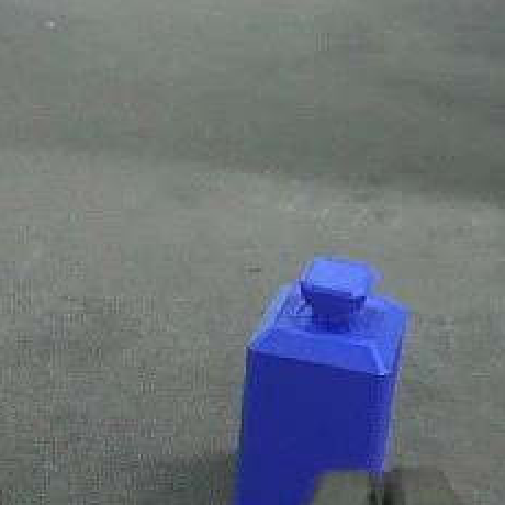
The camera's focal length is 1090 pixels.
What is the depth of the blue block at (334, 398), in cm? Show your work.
Physical size ~ 4.6 cm
Opposite edges: (243, 385), (391, 407)
Size in pixels = sqrt((391 - 243)**2 + (407 - 385)**2) = 150 px
Distance from the camera = focal length * physical size / size in pixels = 1090 * 4.6 / 150 = 33.4 cm
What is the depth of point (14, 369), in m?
0.426
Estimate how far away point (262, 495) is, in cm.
35.1
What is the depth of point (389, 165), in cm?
68.2
